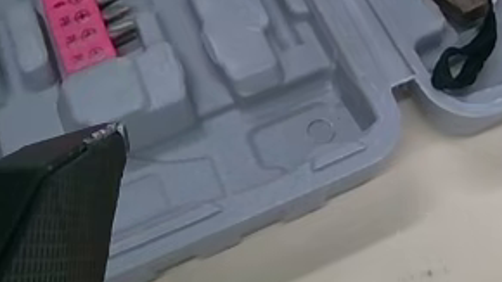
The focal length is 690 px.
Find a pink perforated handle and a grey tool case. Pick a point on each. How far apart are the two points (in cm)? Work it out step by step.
Pink perforated handle: at (78, 32), depth ≈ 21.0 cm
Grey tool case: at (286, 33), depth ≈ 21.2 cm
Offset across the image ≈ 6.4 cm
Depth offset = 21.2 - 21.0 = 0.2 cm
Straight-line distance = √(offset across the image² + depth offset²) = √(6.4² + 0.2²) = 6.4 cm
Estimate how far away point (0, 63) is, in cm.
21.2
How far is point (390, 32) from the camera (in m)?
0.207
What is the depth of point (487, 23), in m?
0.213
